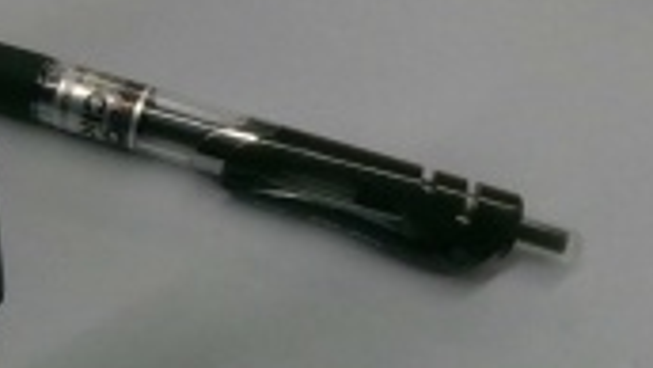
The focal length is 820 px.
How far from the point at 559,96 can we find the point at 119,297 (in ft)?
0.307

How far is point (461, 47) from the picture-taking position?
0.169 metres

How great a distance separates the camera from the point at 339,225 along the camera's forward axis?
0.143 meters

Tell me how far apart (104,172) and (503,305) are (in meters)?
0.072

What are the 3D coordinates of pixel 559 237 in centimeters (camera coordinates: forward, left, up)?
(14.5, -4.0, -0.9)

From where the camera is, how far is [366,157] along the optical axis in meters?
0.142

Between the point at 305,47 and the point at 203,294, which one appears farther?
the point at 305,47

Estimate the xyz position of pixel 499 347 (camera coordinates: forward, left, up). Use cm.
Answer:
(13.8, -2.8, -2.6)

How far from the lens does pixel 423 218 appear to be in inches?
5.47

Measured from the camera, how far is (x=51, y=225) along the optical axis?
0.137 m

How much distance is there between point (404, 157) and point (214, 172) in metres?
0.036

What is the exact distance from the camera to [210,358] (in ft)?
0.427

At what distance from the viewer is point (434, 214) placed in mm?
139

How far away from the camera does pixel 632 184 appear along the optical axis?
0.520ft

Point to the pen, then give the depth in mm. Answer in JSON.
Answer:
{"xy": [168, 119], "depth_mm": 141}

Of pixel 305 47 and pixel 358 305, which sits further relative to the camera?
pixel 305 47

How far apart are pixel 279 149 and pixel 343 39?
0.121 ft
